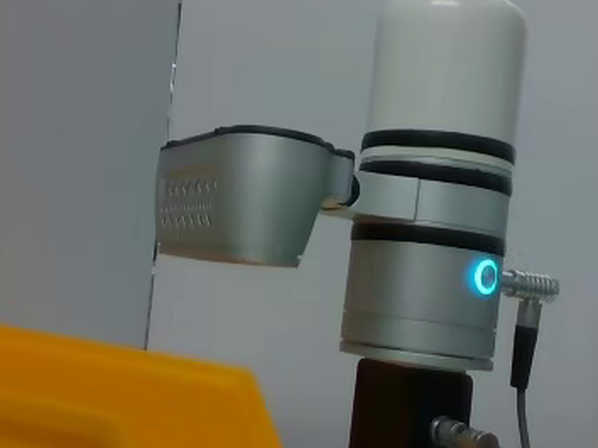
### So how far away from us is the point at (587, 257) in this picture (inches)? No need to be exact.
Close to 35 in.

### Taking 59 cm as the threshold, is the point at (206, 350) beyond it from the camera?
yes

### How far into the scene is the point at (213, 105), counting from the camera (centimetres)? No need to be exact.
The camera is 93 cm from the point at (213, 105).

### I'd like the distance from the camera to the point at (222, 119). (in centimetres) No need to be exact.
About 93 cm.

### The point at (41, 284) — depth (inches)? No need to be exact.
30 in or so.

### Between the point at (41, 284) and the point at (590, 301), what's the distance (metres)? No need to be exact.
It's about 0.45 m.

